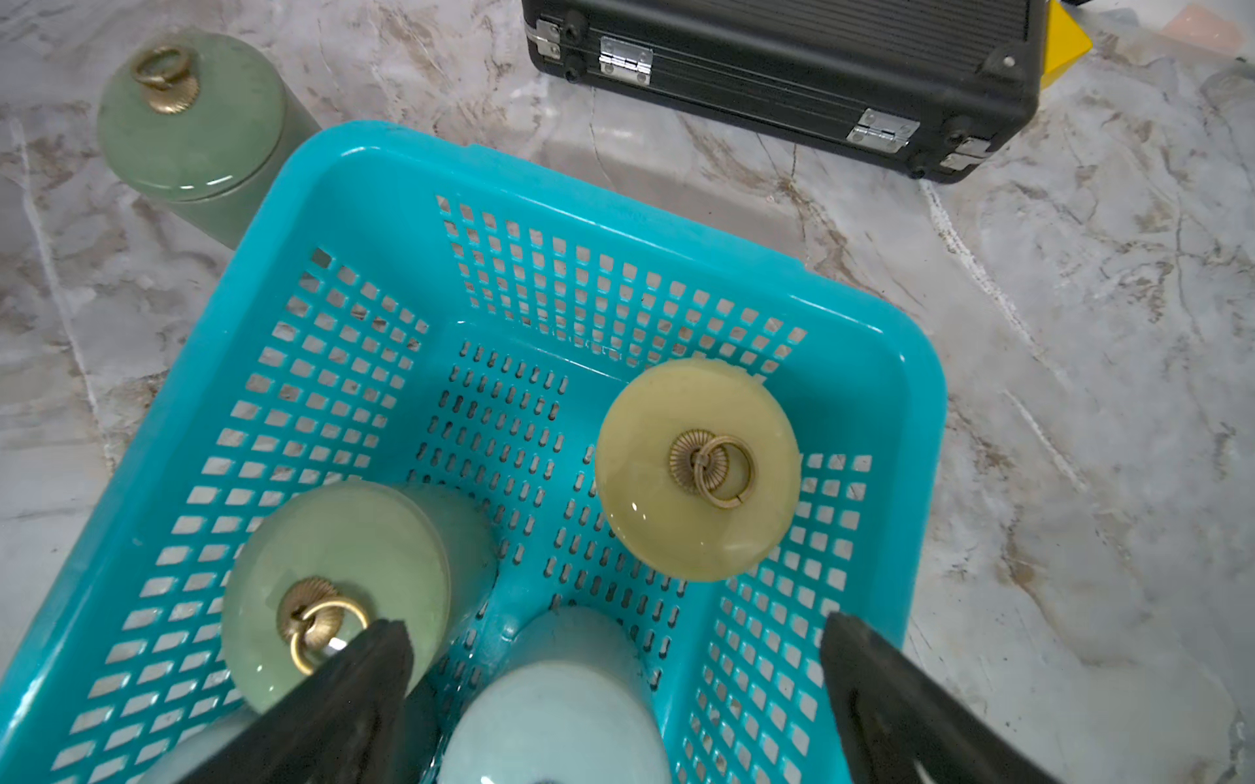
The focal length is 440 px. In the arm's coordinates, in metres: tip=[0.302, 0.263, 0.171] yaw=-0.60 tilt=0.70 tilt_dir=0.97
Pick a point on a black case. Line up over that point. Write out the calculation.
Black case: at (830, 74)
Where the gripper would land: (621, 557)
Gap right in the image: about 0.116 m
Gap up in the image: about 0.247 m
Image right, in the arm's axes = (cos(yaw), sin(yaw)) = (cos(-0.60), sin(-0.60)) = (0.825, -0.565)
Image up, in the arm's axes = (-sin(yaw), cos(yaw)) = (0.565, 0.825)
Move = gap right * image right + gap up * image up = 0.116 * (0.825, -0.565) + 0.247 * (0.565, 0.825) = (0.235, 0.138) m
New position = tip + move = (0.302, 0.263) + (0.235, 0.138) = (0.537, 0.401) m
Length of the move = sqrt(0.235^2 + 0.138^2) = 0.273 m
Lined up before the move (within 0.02 m)? 0.273 >= 0.02, so no
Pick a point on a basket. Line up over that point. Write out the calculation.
Basket: at (446, 300)
Where the gripper would land: (621, 557)
Gap right in the image: about -0.099 m
Gap up in the image: about 0.130 m
Image right, in the arm's axes = (cos(yaw), sin(yaw)) = (cos(-0.60), sin(-0.60)) = (0.825, -0.565)
Image up, in the arm's axes = (-sin(yaw), cos(yaw)) = (0.565, 0.825)
Move = gap right * image right + gap up * image up = -0.099 * (0.825, -0.565) + 0.130 * (0.565, 0.825) = (-0.008, 0.163) m
New position = tip + move = (0.302, 0.263) + (-0.008, 0.163) = (0.294, 0.426) m
Length of the move = sqrt((-0.008)^2 + 0.163^2) = 0.163 m
Lined up before the move (within 0.02 m)? 0.163 >= 0.02, so no
